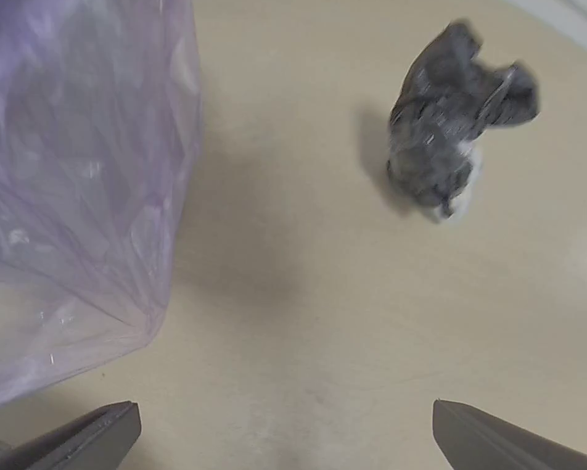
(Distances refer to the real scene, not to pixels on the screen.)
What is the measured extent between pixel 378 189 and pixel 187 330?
0.240 meters

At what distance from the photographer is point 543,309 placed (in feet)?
1.025

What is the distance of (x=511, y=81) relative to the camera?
0.187m

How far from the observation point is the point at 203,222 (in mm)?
309

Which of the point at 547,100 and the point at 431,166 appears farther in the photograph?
the point at 547,100

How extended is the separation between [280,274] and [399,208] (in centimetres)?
14.4

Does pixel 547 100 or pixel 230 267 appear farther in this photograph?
pixel 547 100

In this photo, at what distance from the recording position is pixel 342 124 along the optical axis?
0.357 meters

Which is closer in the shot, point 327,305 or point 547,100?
point 327,305

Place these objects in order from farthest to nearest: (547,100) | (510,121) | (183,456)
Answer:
(547,100), (183,456), (510,121)

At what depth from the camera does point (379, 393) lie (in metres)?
0.273

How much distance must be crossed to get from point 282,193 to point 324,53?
0.701 feet

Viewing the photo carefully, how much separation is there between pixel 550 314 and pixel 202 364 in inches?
15.31

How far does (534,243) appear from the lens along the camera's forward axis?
1.104ft

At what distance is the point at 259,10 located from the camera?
0.411 m

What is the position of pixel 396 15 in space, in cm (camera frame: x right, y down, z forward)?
(16.3, -34.5, 43.6)

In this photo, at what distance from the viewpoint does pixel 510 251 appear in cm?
33.0

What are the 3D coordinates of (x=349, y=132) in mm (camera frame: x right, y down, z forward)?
(64, -116, 354)

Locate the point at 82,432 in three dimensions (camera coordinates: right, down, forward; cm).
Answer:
(-5.0, 4.6, 5.8)

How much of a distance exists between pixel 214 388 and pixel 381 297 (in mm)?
178

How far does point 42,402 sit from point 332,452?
11.20 inches

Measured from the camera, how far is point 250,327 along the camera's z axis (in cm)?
28.2

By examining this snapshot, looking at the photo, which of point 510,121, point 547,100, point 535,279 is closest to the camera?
point 510,121
